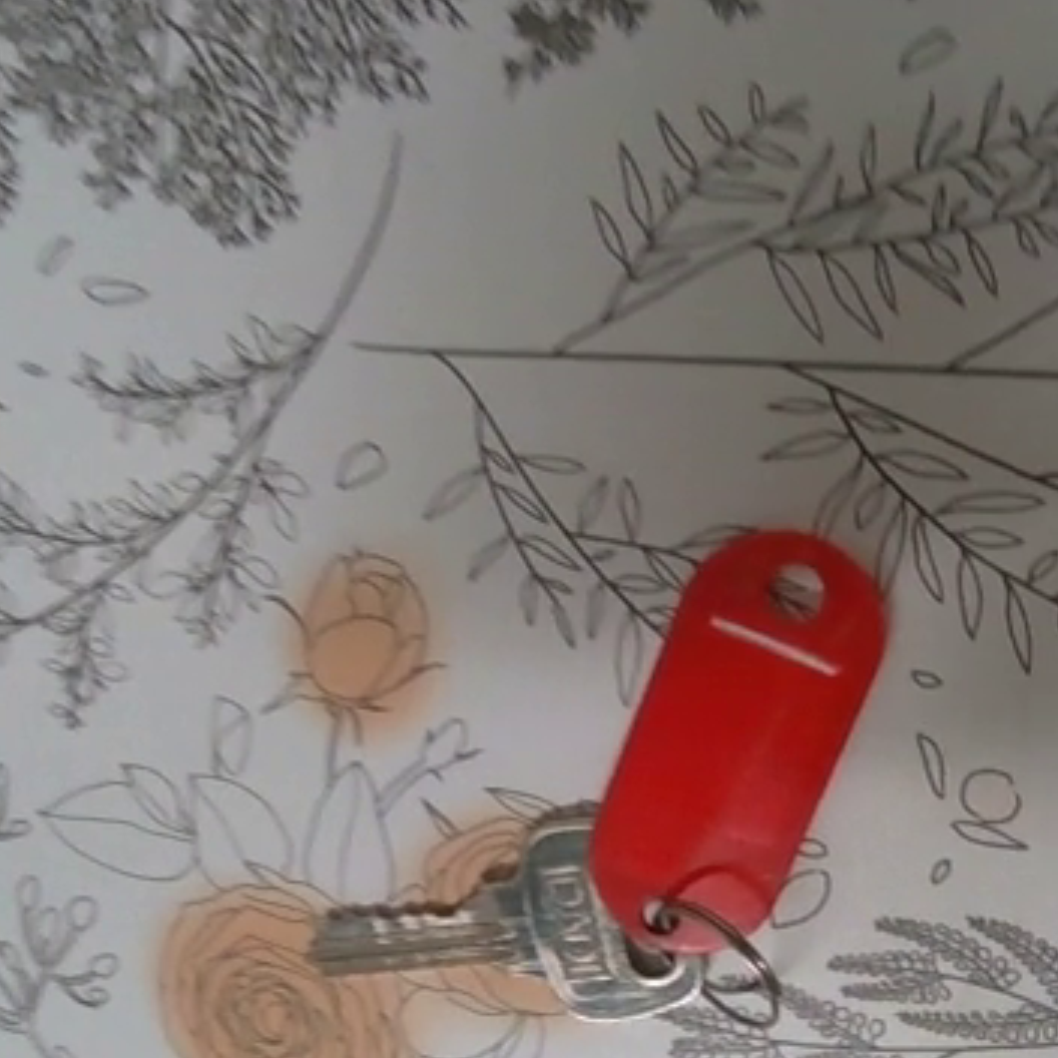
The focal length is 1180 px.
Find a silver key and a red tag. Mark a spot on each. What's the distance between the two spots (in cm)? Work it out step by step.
Silver key: at (539, 921), depth ≈ 14.2 cm
Red tag: at (770, 650), depth ≈ 12.3 cm
Gap in the image plane ≈ 4.0 cm
Depth gap = 14.2 − 12.3 = 1.9 cm
Straight-line distance = √(gap in the image plane² + depth gap²) = √(4.0² + 1.9²) = 4.4 cm
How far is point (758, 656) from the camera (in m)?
0.123
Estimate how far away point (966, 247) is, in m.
0.110
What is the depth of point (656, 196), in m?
0.118
